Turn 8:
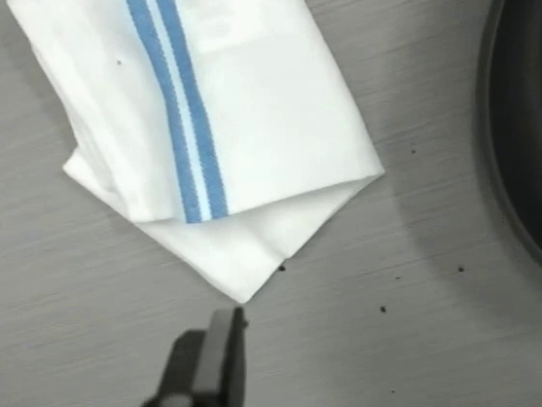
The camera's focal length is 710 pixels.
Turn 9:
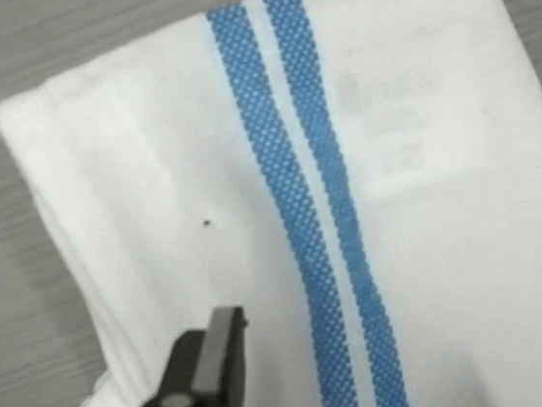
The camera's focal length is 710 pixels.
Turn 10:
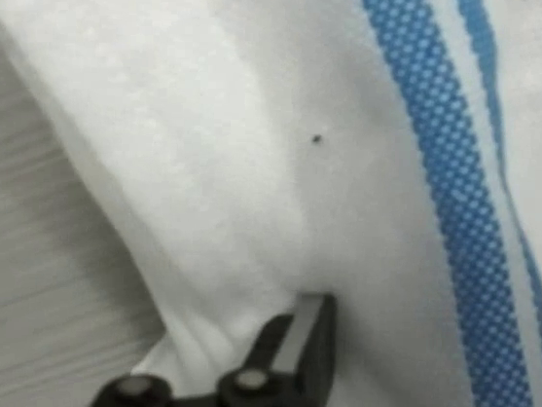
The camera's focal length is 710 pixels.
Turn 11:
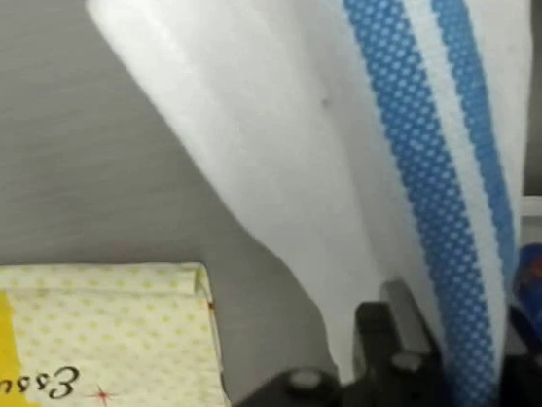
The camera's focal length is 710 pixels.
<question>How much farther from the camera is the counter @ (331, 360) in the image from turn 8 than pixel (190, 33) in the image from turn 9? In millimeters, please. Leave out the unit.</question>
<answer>306</answer>
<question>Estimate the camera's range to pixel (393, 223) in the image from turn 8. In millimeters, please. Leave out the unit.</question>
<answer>442</answer>
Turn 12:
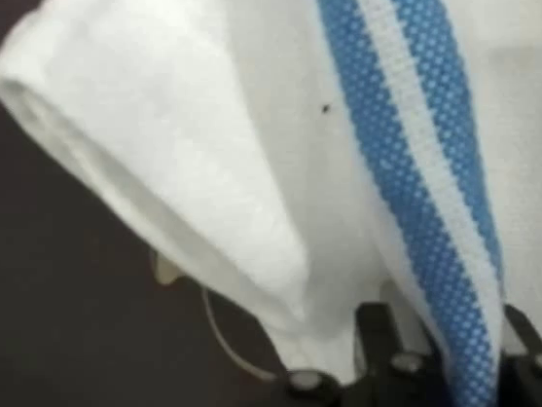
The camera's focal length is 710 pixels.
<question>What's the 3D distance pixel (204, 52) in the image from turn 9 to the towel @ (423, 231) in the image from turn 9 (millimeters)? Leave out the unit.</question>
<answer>75</answer>
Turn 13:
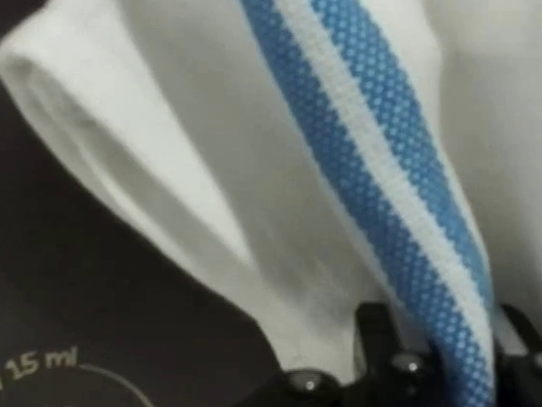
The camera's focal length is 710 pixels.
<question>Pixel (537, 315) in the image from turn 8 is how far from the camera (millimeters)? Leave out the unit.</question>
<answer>459</answer>
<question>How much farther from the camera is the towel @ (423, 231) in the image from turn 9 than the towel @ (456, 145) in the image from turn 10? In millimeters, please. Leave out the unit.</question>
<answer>69</answer>
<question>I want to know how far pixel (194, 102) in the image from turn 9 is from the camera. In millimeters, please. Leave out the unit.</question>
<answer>188</answer>
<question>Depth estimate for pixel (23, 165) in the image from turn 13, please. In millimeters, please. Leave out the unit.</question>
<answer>175</answer>
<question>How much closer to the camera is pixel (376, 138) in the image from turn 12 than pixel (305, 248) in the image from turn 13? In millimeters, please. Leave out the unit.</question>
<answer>26</answer>
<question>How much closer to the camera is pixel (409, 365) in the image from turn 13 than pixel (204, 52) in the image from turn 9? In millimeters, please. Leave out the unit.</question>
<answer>60</answer>
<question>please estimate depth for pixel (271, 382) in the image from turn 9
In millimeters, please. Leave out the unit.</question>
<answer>196</answer>
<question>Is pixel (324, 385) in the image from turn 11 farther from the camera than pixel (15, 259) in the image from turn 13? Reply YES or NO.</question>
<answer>NO</answer>
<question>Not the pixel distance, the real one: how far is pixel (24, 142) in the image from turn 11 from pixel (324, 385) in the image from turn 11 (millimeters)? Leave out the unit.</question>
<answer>392</answer>
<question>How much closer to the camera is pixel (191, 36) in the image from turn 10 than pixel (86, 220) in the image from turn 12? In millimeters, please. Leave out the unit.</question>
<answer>33</answer>
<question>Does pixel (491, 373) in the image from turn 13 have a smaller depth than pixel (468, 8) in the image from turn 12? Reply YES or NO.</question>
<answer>YES</answer>
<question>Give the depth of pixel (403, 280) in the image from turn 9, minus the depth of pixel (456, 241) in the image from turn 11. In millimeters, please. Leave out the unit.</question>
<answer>57</answer>
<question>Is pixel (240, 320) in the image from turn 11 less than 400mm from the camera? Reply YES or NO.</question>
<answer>NO</answer>
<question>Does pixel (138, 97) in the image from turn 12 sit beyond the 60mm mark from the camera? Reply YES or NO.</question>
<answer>YES</answer>
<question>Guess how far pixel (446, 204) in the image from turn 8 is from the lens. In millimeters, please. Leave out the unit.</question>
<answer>433</answer>
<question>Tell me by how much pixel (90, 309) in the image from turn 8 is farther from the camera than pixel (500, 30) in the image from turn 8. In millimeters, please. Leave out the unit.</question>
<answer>150</answer>
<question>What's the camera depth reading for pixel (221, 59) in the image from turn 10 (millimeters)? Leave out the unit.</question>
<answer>141</answer>
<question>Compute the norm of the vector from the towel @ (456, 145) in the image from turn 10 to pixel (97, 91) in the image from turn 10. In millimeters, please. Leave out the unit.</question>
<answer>69</answer>
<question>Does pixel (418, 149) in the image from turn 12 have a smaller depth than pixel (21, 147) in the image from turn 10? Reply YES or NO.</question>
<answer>YES</answer>
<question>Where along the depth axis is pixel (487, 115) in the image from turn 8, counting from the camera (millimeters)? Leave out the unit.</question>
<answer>348</answer>
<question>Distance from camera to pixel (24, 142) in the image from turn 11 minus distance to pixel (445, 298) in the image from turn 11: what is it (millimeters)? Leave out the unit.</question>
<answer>327</answer>
